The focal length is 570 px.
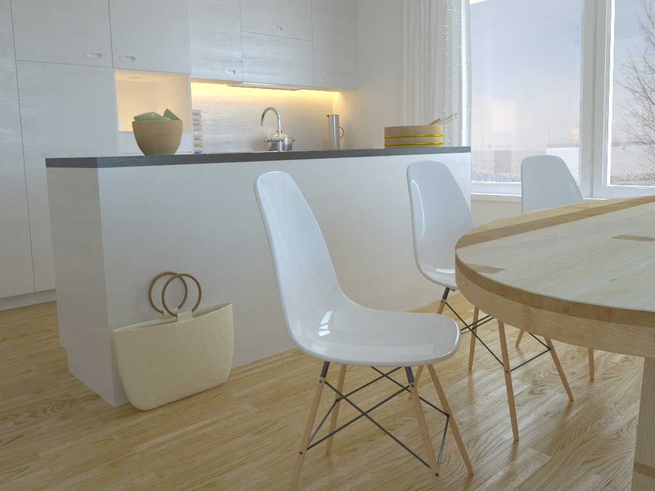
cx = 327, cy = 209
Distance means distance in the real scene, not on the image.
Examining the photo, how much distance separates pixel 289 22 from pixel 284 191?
154 inches

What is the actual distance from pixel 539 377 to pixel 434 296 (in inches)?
47.1

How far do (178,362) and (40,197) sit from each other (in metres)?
2.02

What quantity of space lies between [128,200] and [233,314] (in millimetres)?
698

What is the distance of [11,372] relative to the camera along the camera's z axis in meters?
2.54

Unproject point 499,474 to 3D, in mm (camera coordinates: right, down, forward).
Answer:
(502, 772, 1648)

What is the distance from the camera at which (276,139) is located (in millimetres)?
2659

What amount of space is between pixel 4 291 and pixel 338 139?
11.0 feet

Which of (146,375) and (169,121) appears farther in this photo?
(169,121)

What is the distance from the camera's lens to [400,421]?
6.51ft

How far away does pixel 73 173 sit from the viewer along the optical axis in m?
2.24

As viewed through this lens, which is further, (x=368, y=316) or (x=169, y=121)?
(x=169, y=121)

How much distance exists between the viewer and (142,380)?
208 centimetres

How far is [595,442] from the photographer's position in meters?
1.81

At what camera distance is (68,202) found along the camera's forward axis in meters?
2.33

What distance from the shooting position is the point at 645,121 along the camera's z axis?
154 inches

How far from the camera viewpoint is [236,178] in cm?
246

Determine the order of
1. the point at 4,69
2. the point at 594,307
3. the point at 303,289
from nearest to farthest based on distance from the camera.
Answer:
the point at 594,307 < the point at 303,289 < the point at 4,69

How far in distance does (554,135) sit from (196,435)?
3575 mm

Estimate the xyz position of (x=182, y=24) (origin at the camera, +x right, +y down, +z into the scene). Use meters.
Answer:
(-1.07, -1.37, 4.19)

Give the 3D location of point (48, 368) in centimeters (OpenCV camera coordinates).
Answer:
(-127, 72, 257)

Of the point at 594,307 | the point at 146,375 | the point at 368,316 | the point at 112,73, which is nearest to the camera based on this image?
the point at 594,307

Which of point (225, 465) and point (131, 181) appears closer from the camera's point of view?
point (225, 465)
